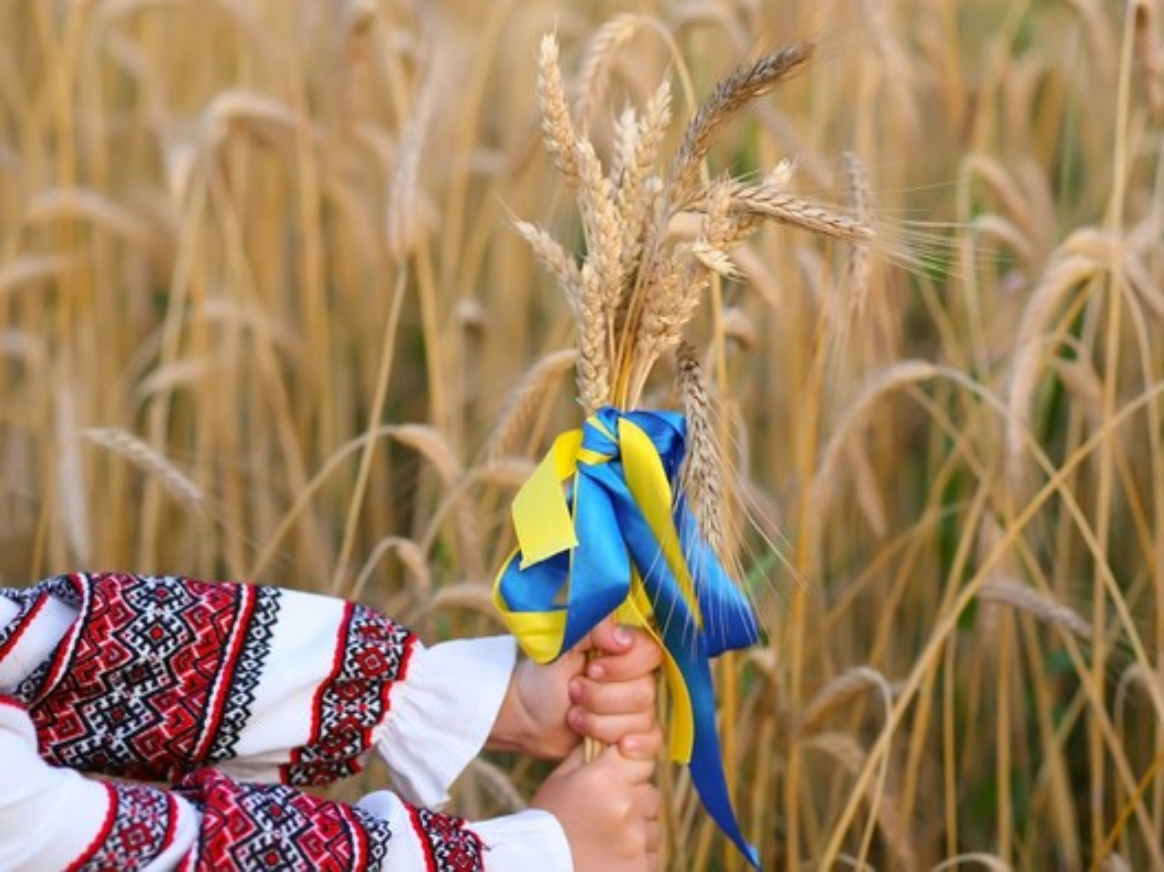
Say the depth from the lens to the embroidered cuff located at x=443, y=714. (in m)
approximately 1.448 meters
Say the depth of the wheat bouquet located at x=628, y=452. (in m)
approximately 1.341 meters
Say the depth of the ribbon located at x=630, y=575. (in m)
approximately 1.365 meters
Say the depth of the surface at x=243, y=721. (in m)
approximately 1.428 meters
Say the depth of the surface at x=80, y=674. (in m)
approximately 1.401 meters
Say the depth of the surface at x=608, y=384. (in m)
approximately 1.315 meters
